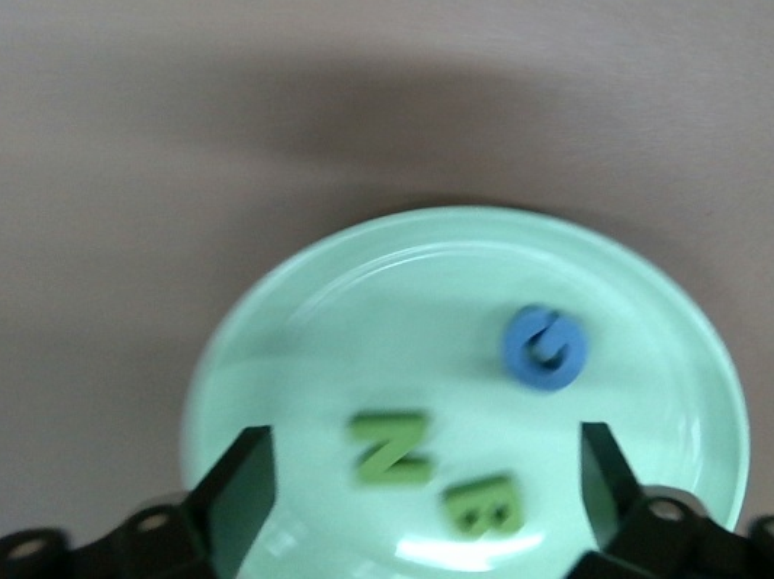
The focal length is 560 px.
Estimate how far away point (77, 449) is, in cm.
23.0
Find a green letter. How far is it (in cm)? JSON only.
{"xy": [397, 433], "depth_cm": 21.5}
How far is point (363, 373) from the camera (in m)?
0.21
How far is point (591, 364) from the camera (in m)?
0.21
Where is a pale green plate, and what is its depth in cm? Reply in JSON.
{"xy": [384, 318], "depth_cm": 20.7}
